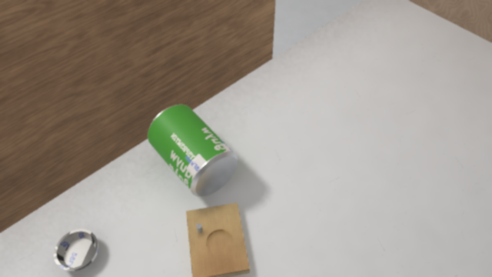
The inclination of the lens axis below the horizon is 53°.
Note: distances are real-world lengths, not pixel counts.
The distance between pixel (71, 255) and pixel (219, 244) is 17.7 cm.
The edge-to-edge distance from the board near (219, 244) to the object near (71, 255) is 10.6 cm.
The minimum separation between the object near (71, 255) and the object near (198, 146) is 12.0 cm.
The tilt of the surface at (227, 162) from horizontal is 90°.
